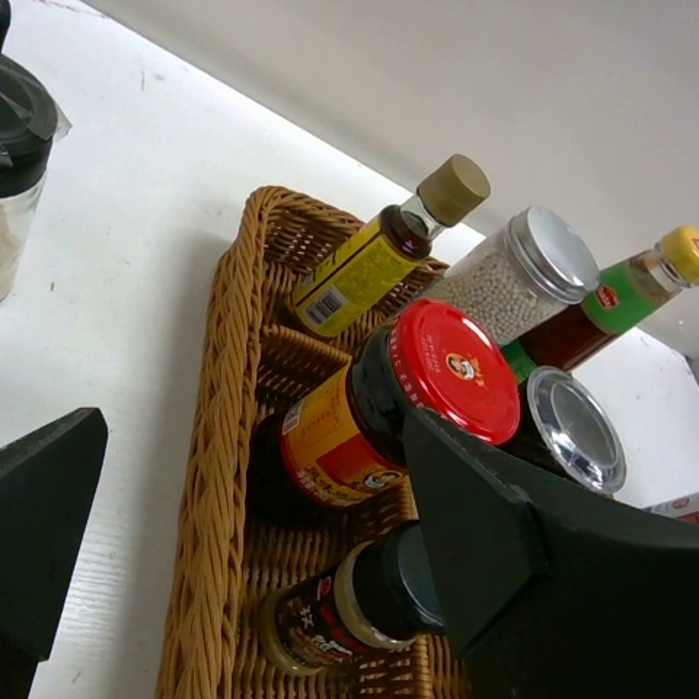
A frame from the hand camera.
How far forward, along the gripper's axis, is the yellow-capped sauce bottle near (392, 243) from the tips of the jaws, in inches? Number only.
6.5
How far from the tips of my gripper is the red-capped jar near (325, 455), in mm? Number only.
110
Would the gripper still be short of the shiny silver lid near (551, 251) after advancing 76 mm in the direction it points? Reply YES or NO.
YES
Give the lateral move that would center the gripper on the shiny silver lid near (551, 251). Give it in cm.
right: 15.3
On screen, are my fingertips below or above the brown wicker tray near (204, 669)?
above
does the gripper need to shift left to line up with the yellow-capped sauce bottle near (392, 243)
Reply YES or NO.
NO
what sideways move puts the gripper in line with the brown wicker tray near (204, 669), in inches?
left: 0.7
